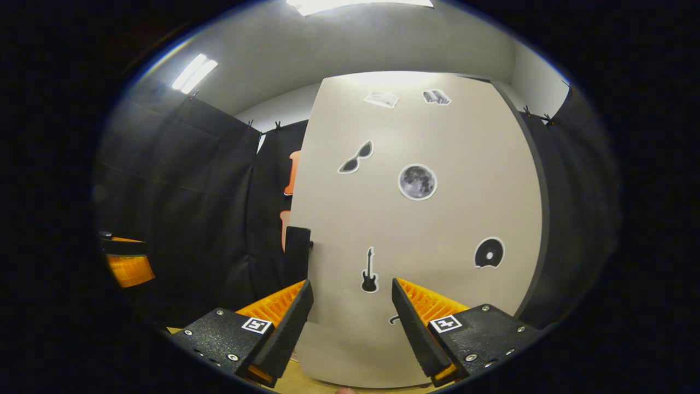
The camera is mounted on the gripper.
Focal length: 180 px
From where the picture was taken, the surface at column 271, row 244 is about 89.1 cm away.
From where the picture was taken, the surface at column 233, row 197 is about 90.1 cm away.
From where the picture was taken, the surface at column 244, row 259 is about 80.5 cm away.
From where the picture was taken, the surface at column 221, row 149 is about 100.5 cm away.
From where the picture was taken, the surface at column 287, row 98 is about 197.7 cm away.
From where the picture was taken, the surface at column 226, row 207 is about 87.6 cm away.
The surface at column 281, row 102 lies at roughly 196.7 cm from the camera.
